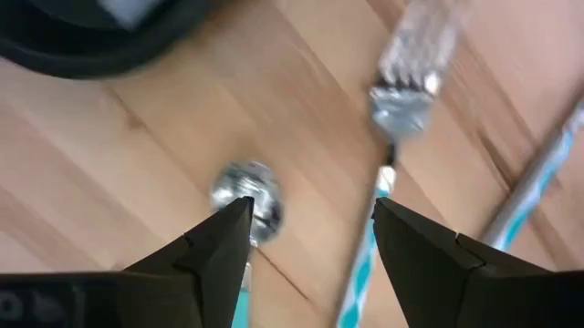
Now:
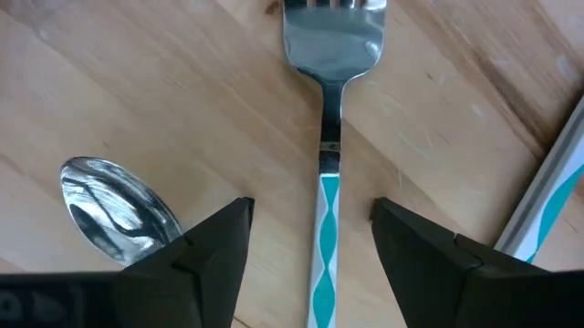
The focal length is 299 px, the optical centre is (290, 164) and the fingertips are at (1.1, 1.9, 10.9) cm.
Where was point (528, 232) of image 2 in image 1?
[499, 236]
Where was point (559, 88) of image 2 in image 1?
[523, 157]
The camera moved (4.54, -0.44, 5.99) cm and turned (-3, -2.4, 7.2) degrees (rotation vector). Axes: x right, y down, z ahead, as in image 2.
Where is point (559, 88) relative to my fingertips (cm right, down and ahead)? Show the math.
Match in image 1: (523, 157)
Lens distortion: small
With the camera's turn undone = (523, 157) rotated by (3, 2.4, -7.2) degrees = (541, 110)
Parallax in y = 110 - 88 = 22 px
Pixels from centre = 110 - 164 = -54 px
Depth = (focal length * move down - pixels from centre * move ahead) / parallax = (299 * (-0.44) - (-54) * 5.99) / 22 = (-131.56 - (-323.46)) / 22 = 191.9 / 22 = 8.7 cm
Right of the camera = (x - centre x) * depth / focal length = (559 - 290) * 8.7 / 299 = 7.8 cm
Down from the camera = (y - centre y) * depth / focal length = (88 - 164) * 8.7 / 299 = -2.2 cm
From the fingertips = (right, down, depth) - fingertips = (7.8, -2.2, 8.7) - (1.1, 1.9, 10.9) = (6.7, -4.1, -2.2) cm
Is that point where the fingertips would close? no
